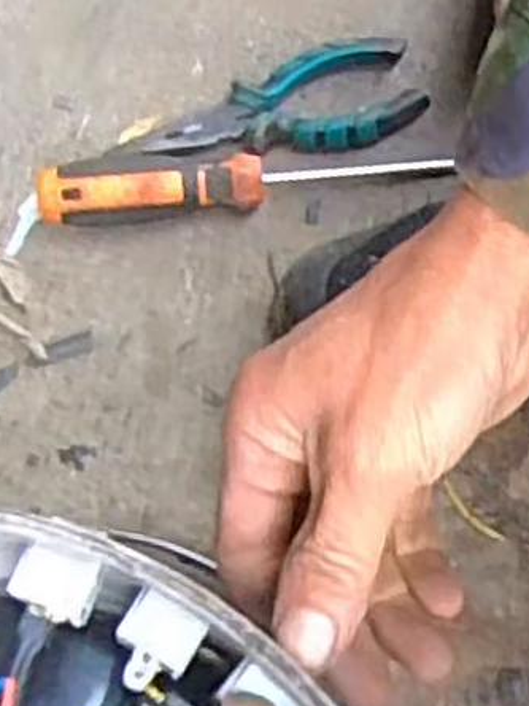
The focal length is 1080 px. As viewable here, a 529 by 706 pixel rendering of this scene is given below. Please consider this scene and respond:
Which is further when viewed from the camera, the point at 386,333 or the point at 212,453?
the point at 212,453

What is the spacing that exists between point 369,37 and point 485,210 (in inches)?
11.29

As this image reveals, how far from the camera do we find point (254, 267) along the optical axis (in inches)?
21.41

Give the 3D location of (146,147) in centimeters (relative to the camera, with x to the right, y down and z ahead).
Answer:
(-6.0, -10.5, 54.8)

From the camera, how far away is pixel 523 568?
517mm

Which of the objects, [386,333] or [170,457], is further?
[170,457]

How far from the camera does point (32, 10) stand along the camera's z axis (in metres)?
0.583

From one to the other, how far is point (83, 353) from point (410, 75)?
222 mm

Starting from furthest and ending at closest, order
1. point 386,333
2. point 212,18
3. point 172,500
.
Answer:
1. point 212,18
2. point 172,500
3. point 386,333

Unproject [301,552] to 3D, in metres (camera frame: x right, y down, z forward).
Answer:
(0.011, 0.054, 0.313)

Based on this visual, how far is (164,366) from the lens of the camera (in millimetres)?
532

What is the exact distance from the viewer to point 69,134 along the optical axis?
0.563 meters

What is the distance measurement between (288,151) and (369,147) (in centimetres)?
4.2

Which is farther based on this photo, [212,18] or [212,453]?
[212,18]

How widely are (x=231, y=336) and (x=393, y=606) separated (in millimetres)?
207

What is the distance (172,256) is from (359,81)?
138 millimetres

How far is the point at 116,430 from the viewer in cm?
52.5

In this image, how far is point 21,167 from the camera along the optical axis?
557 mm

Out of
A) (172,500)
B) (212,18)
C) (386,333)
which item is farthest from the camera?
(212,18)

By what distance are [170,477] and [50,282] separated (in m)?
0.112

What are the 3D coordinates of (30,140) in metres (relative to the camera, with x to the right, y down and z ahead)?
(-0.121, -0.110, 0.563)

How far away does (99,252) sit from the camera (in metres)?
0.543

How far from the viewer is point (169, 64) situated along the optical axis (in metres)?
0.570
